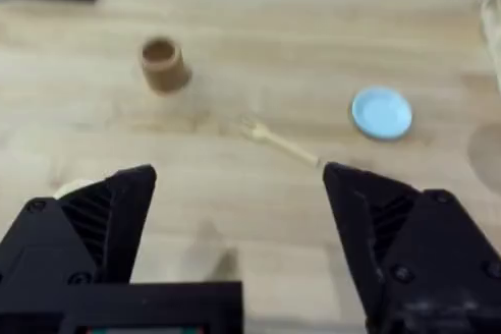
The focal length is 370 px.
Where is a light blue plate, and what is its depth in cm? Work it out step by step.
Pixel: (382, 112)
Opposite edges: (349, 113), (411, 113)
Span in the image = 411 - 349 = 62 px
Actual span: about 8.5 cm
Depth = focal length * actual span / span in the image = 370 * 8.5 / 62 = 50.7 cm
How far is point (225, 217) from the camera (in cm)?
44.7
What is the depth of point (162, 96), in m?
0.529
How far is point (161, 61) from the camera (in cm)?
52.0
